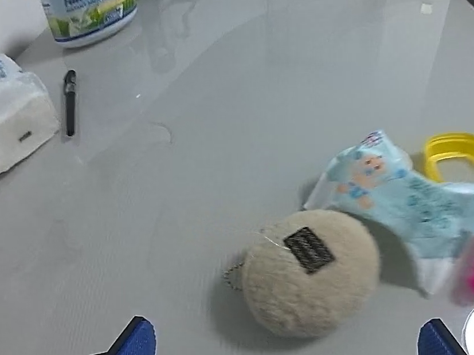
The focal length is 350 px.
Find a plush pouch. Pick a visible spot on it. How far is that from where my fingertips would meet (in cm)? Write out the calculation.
Where the fingertips would meet: at (287, 316), depth ≈ 13.1 cm
Plush pouch: at (310, 280), depth ≈ 17.0 cm
Forward = object depth − fingertip depth = 17.0 − 13.1 = 3.9 cm
Right of the fingertips ≈ 1.1 cm
Down from the fingertips ≈ -0.8 cm
Total distance = √(forward² + right² + down²) = √(3.9² + 1.1² + (-0.8)²) = 4.1 cm
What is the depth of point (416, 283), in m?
0.211
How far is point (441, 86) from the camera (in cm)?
33.4
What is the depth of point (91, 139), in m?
0.289
